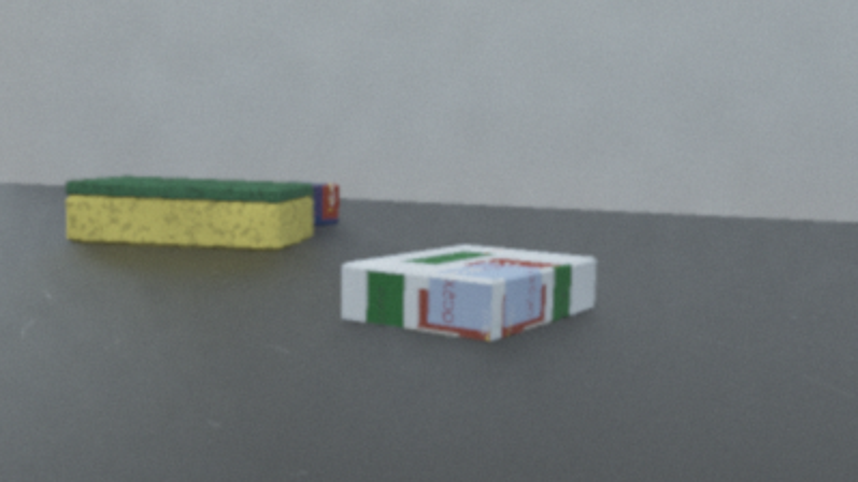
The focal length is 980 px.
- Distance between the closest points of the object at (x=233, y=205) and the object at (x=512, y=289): 113 mm
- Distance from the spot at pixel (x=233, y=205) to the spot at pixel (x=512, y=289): 184 mm
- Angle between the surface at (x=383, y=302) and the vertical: 0 deg
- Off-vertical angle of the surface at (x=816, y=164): 0 deg
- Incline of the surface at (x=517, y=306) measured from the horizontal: 90 deg
